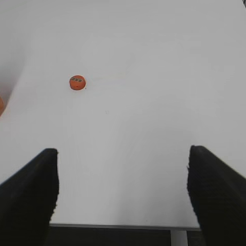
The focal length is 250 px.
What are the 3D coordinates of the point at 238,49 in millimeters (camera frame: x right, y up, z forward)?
(244, 154, 526)

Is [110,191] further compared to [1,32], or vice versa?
[1,32]

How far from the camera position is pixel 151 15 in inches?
24.26

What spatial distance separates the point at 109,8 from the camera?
642 millimetres

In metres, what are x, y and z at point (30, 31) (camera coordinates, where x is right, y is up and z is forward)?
(-0.222, 0.219, 0.602)

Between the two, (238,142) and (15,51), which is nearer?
(238,142)

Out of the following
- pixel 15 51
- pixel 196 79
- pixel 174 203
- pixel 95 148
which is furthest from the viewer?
pixel 15 51

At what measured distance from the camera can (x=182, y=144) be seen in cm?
40.1

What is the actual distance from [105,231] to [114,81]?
27.0 centimetres

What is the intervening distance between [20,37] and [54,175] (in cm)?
56.8

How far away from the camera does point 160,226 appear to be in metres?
0.335

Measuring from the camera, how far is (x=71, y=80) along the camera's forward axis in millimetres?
473

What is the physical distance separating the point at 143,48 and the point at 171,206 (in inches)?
13.30

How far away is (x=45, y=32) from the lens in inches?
23.58

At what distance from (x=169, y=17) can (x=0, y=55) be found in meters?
0.402

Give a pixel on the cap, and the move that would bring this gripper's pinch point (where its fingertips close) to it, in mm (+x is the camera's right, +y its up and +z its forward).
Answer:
(78, 81), offset (-85, 99, 349)

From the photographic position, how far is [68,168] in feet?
1.271

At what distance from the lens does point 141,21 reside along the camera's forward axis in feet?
1.972
